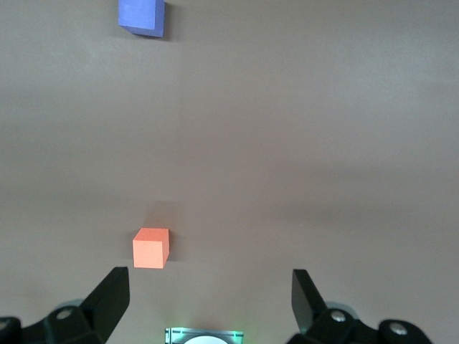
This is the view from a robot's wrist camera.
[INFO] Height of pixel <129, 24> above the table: 6.1 cm
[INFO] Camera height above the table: 56.0 cm
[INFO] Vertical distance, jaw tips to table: 41.7 cm
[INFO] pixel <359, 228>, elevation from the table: 0.0 cm
